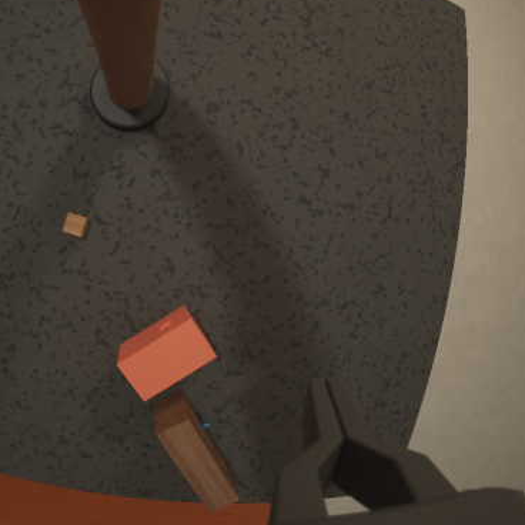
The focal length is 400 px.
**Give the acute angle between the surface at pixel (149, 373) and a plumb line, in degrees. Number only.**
90

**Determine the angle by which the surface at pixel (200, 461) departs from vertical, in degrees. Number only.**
90

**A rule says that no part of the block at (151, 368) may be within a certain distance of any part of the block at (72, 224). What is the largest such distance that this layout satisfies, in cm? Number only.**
12.4

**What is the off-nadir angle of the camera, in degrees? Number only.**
18

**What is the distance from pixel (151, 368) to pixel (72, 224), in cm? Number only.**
16.8

